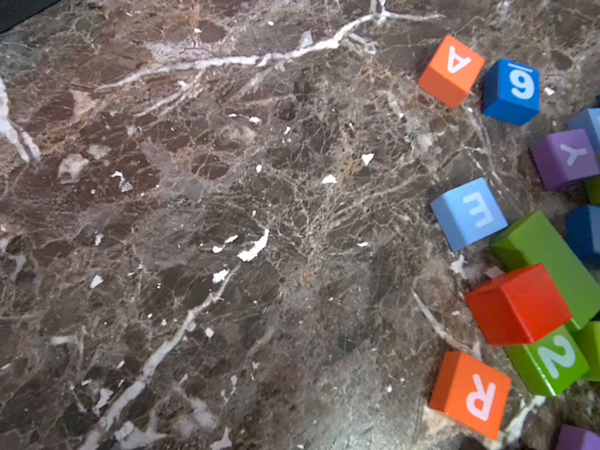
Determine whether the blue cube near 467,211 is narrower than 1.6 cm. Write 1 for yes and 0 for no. 0
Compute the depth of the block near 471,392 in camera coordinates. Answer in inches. About 6.4 in
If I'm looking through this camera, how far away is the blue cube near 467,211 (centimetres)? About 18.5 cm
